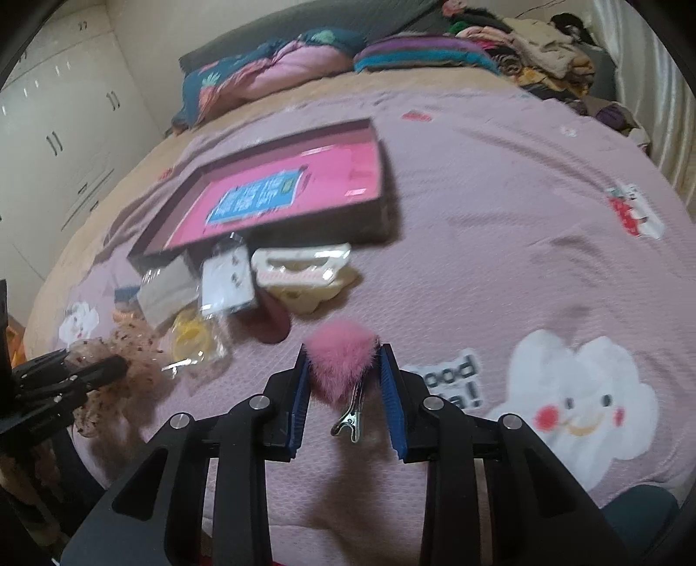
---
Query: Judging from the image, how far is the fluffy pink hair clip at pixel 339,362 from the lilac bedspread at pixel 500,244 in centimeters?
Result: Approximately 15.0 centimeters.
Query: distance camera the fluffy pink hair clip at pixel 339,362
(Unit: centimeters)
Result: Approximately 10.9 centimeters.
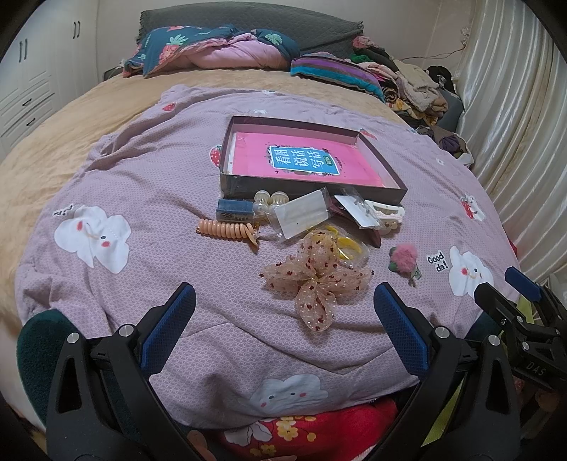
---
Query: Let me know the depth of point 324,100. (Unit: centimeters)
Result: Approximately 75.6 centimeters.
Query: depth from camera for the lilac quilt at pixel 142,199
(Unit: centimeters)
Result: Approximately 26.2 centimeters.
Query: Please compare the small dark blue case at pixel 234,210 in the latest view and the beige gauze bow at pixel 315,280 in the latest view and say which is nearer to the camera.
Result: The beige gauze bow.
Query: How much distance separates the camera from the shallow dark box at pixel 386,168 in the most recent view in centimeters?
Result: Approximately 38.8 centimeters.
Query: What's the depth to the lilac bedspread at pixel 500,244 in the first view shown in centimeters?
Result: Approximately 17.5 centimeters.
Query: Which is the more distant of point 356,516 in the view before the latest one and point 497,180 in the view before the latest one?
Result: Point 497,180 in the view before the latest one.
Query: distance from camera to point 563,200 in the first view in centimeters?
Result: Approximately 19.2 centimeters.
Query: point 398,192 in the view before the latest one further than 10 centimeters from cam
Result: Yes.
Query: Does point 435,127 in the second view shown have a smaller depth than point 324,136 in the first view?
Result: No.
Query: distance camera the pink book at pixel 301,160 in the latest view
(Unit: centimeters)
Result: Approximately 38.8 centimeters.
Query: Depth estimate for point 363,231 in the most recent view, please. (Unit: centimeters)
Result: Approximately 29.5 centimeters.
